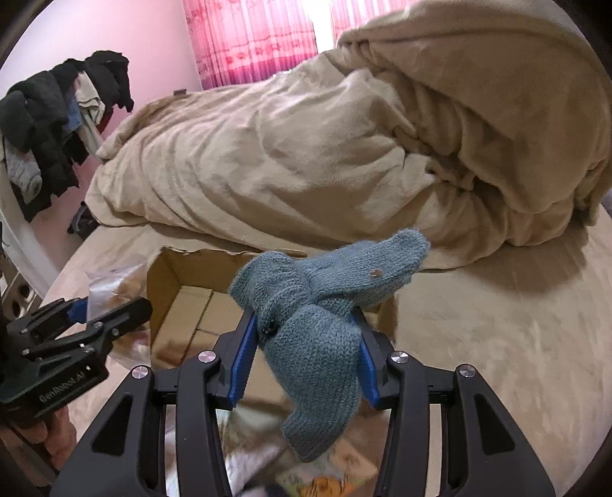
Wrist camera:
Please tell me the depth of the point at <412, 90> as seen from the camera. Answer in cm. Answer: Approximately 21.8 cm.
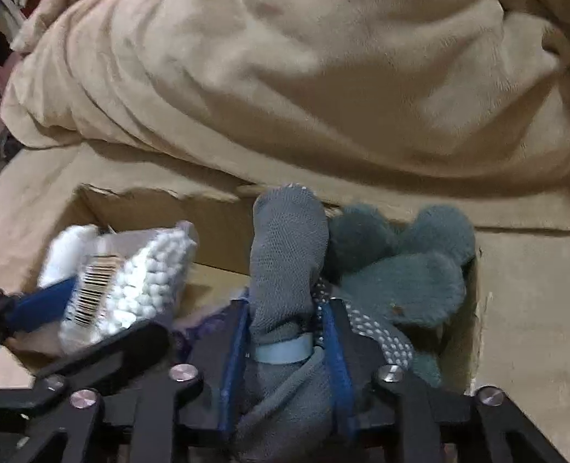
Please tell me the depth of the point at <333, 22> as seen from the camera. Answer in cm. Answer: Approximately 14.9 cm.
